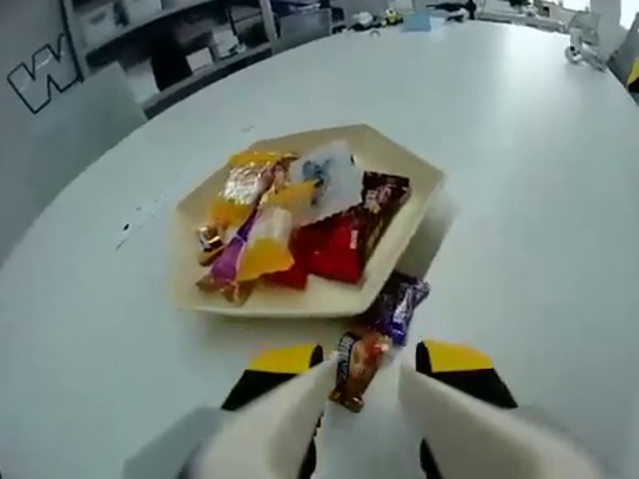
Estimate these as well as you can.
Prompt: Say which is nearer to the lens: the white table located at (x=566, y=201) or the surface at (x=364, y=409).
Response: The surface at (x=364, y=409).

Prompt: Between the white table located at (x=566, y=201) and the beige hexagonal tray located at (x=321, y=302), what's the distance? A rough figure will do.
Response: 0.21 m.

Prompt: does the beige hexagonal tray located at (x=321, y=302) sit further than 0.075 m away from the lens
Response: Yes.

Prompt: Depth reading at the surface at (x=299, y=192)? A rough figure will do.
Response: 0.19 m.

Prompt: Which is further into the scene, the surface at (x=405, y=22) or the surface at (x=243, y=43)?
Response: The surface at (x=243, y=43).

